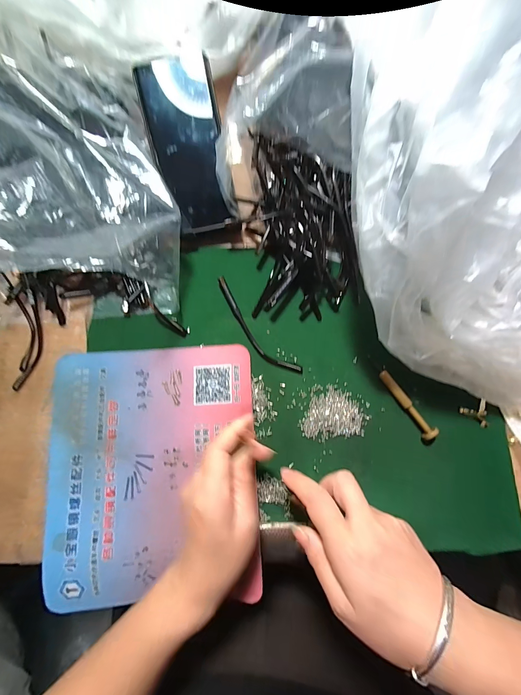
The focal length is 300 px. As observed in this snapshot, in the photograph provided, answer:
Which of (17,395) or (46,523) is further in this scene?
(17,395)

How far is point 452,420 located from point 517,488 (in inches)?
3.45

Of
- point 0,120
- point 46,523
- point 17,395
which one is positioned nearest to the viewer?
point 0,120

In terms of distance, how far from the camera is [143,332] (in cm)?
32.3

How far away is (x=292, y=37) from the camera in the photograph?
0.293 m

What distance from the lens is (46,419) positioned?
11.92 inches

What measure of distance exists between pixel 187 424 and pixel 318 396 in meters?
0.134

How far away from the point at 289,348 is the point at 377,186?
163 millimetres

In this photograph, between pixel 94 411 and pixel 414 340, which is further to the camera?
pixel 94 411

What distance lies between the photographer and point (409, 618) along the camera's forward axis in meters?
0.169

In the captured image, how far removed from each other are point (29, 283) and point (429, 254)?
373 mm

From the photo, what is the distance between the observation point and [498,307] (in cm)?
22.9

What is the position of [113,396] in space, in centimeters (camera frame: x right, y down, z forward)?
(-15.1, 5.0, 30.7)

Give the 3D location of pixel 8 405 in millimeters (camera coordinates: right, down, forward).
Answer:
(-258, 59, 308)

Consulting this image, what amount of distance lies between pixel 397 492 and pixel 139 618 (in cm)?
23.9

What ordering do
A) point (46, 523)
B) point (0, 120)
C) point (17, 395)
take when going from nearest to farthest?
point (0, 120) < point (46, 523) < point (17, 395)

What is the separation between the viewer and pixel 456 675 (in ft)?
0.524

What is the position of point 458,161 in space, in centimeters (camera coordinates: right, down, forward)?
(10.4, -9.8, 15.7)

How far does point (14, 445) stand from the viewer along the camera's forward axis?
0.300 meters

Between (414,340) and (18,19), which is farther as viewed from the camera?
(18,19)

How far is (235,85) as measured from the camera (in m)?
0.305

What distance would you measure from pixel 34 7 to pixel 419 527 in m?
0.616

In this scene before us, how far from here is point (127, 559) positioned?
10.78 inches
